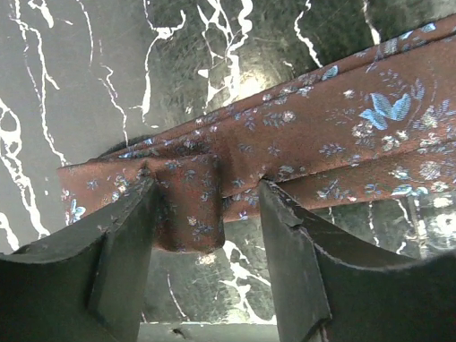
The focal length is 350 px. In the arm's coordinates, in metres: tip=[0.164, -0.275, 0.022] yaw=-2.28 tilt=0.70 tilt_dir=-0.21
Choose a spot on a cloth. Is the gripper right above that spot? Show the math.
Cloth: at (396, 120)
Spot straight below the gripper: (209, 189)
Offset right in the picture ≈ 0.067 m
Offset up in the picture ≈ 0.036 m
Picture right, in the arm's axes = (cos(yaw), sin(yaw)) = (cos(-2.28), sin(-2.28)) = (-0.651, -0.759)
Picture up, in the arm's axes = (-sin(yaw), cos(yaw)) = (0.759, -0.651)
Move = offset right × picture right + offset up × picture up = 0.067 × (-0.651, -0.759) + 0.036 × (0.759, -0.651) = (-0.016, -0.074) m
New position = tip + move = (0.164, -0.275) + (-0.016, -0.074) = (0.148, -0.349) m
Length of the move = √((-0.016)² + (-0.074)²) = 0.076 m
Lined up (within 0.02 m)? 0.076 ≥ 0.02, so no
